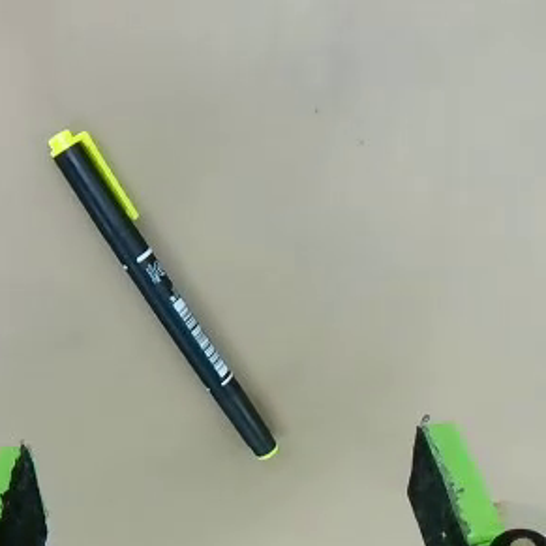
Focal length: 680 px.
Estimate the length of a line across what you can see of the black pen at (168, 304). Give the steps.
Real size: about 13.3 cm
Endpoints: (62, 132), (265, 459)
Size in the image = sqrt((265 - 62)^2 + (459 - 132)^2) = 385 px
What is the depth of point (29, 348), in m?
0.235
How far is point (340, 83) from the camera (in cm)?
21.2
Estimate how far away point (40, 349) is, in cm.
23.5
